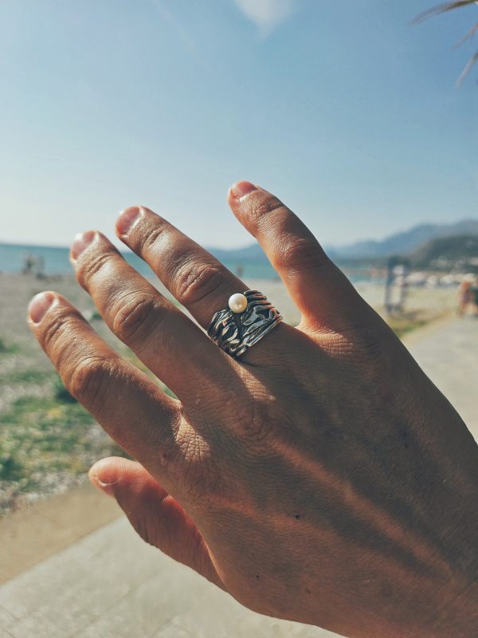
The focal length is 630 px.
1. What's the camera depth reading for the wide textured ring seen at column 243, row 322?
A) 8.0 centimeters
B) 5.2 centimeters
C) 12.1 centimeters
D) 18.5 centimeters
D
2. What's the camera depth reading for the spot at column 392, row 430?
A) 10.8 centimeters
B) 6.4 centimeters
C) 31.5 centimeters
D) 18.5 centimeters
D
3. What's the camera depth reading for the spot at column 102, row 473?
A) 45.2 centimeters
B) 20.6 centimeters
B
